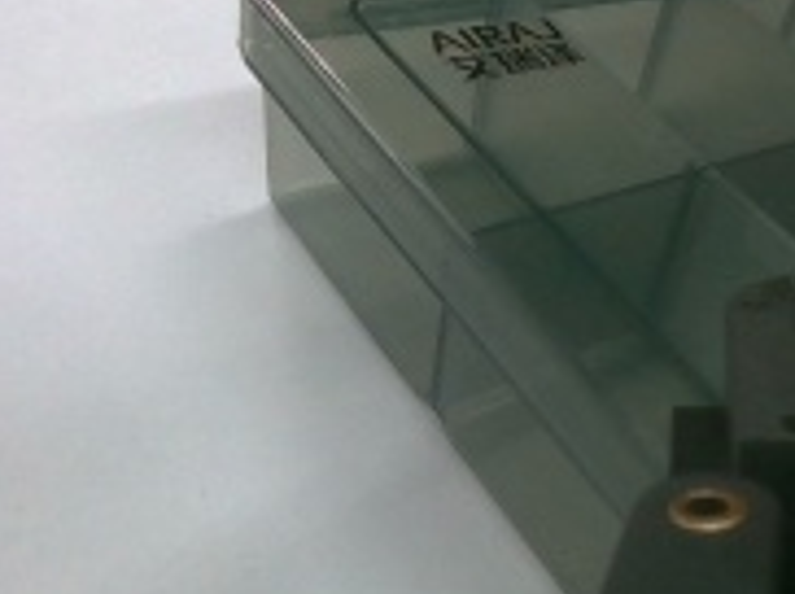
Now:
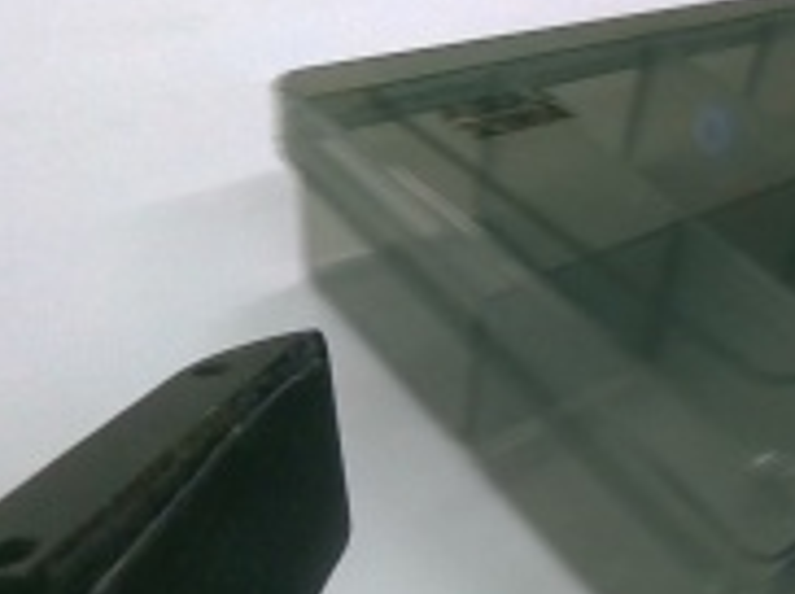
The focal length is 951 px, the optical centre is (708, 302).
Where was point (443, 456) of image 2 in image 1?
[405, 417]
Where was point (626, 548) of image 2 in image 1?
[603, 544]
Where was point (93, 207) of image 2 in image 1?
[38, 107]
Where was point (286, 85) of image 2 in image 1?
out of view
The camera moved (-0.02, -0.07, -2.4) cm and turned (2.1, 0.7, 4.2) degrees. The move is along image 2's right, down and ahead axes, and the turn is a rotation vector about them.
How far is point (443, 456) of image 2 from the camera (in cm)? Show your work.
Same point in image 1: (405, 417)
Lens distortion: small
Corrected for the turn = (405, 417) rotated by (-2.1, -0.7, -4.2) degrees = (401, 476)
Parallax in x = 401 - 443 = -42 px
Pixels from centre = 401 - 708 = -307 px
Depth = (focal length * move right - pixels from centre * move ahead) / parallax = (951 * (-0.02) - (-307) * (-2.4)) / (-42) = (-19.02 - 736.8) / (-42) = -755.82 / (-42) = 18.0 cm
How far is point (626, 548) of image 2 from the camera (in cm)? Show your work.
Same point in image 1: (603, 544)
Lens distortion: small
Corrected for the turn = (603, 544) rotated by (-2.1, -0.7, -4.2) degrees = (610, 589)
Parallax in y = 589 - 548 = 41 px
Pixels from centre = 589 - 302 = 287 px
Depth = (focal length * move down - pixels from centre * move ahead) / parallax = (951 * (-0.07) - 287 * (-2.4)) / 41 = (-66.57 - (-688.8)) / 41 = 622.23 / 41 = 15.2 cm
